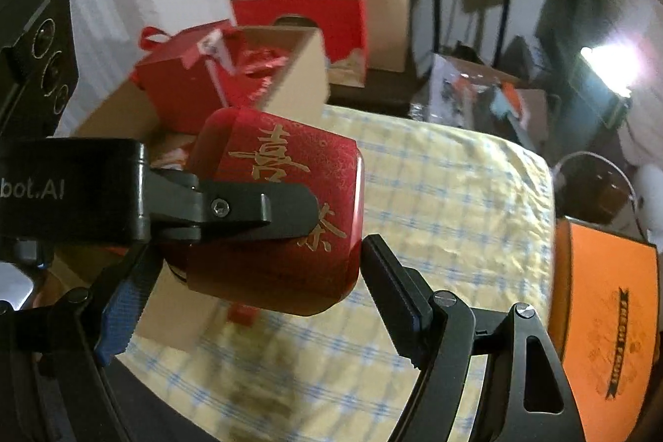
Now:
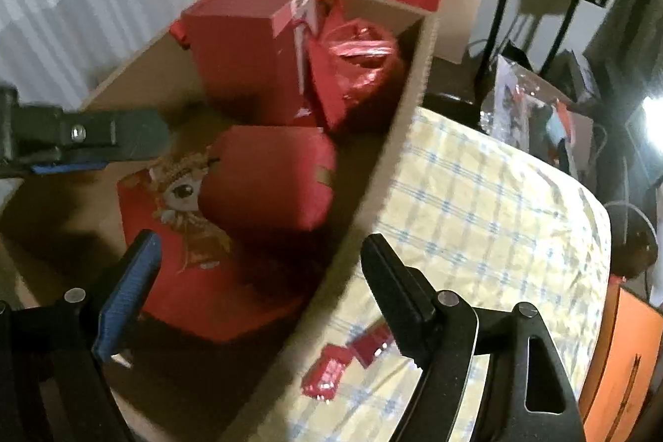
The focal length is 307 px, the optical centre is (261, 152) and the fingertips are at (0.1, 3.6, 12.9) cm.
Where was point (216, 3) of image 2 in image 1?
[157, 53]
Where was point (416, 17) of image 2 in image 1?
[300, 35]
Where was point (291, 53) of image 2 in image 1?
[208, 80]
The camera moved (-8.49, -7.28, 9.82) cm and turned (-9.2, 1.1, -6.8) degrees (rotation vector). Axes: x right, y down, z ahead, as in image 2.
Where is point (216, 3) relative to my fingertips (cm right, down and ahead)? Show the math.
In image 1: (157, 53)
Lens distortion: too large to triangulate
Estimated depth: about 25.8 cm
Right of the camera: about -4.1 cm
Down from the camera: about -13.8 cm
Offset = (right, down, depth) - fingertips = (-4.1, -13.8, 25.8) - (0.1, 3.6, 12.9) = (-4.2, -17.4, 12.9) cm
Between the fingers? no
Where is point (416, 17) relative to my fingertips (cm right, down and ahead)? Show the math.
In image 1: (300, 35)
Lens distortion: too large to triangulate
Estimated depth: about 25.2 cm
Right of the camera: about 15.3 cm
Down from the camera: about -13.2 cm
Offset = (right, down, depth) - fingertips = (15.3, -13.2, 25.2) - (0.1, 3.6, 12.9) = (15.2, -16.8, 12.3) cm
Between the fingers? no
